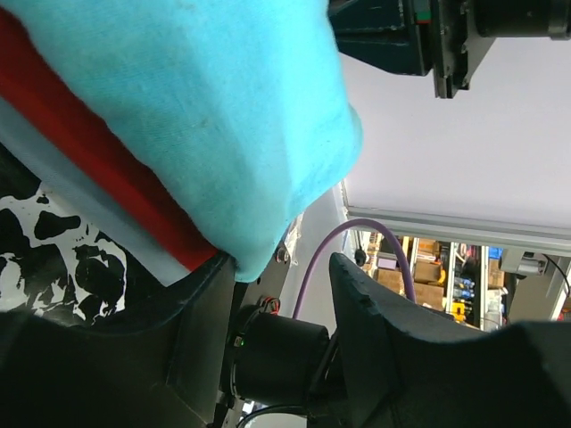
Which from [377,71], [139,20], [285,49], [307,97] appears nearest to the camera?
[139,20]

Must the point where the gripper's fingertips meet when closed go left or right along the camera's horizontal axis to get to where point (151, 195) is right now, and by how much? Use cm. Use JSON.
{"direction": "left", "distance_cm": 4.5}

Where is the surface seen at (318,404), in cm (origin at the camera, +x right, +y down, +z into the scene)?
(1.9, 11.0, 20.2)

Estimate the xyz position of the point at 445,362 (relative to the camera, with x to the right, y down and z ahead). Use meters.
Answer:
(0.021, 0.019, 0.046)

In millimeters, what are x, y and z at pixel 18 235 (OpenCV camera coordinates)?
(-91, 6, 117)

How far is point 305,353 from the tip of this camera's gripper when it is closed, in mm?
105

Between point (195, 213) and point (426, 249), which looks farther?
point (426, 249)

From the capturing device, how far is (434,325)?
75 mm

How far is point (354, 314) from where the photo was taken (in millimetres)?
102

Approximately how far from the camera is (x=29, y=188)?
118mm

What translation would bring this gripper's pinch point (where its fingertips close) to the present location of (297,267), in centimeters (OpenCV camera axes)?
(1.4, 3.6, 24.1)

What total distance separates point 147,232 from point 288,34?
0.088m

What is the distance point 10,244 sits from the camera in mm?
115

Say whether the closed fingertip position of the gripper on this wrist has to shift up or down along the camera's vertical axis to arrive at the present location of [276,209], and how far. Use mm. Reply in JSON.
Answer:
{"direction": "up", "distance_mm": 23}

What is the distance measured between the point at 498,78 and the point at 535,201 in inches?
8.63

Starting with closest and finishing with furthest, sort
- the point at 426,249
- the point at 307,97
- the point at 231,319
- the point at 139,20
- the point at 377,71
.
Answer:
the point at 139,20 < the point at 307,97 < the point at 231,319 < the point at 377,71 < the point at 426,249

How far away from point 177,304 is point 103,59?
59 mm

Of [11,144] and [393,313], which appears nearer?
[393,313]

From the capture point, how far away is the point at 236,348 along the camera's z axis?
0.785 feet

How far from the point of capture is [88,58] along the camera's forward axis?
0.236 ft

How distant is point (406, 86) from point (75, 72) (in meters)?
0.381

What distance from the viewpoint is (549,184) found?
448 millimetres

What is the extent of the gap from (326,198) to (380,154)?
0.342ft

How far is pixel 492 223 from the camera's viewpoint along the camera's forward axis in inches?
21.23

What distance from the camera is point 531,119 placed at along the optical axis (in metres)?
0.378

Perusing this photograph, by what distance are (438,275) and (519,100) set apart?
3.788m

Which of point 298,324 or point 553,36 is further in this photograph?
point 298,324
